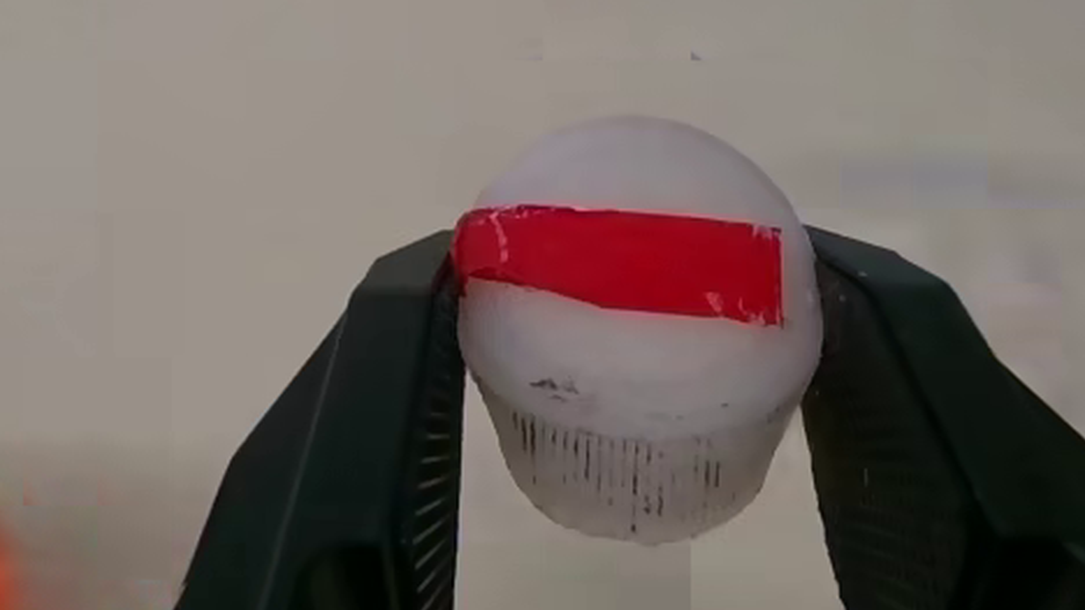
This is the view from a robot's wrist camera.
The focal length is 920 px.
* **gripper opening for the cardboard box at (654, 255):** not in the image
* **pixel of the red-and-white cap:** (634, 393)
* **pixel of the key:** not in this picture
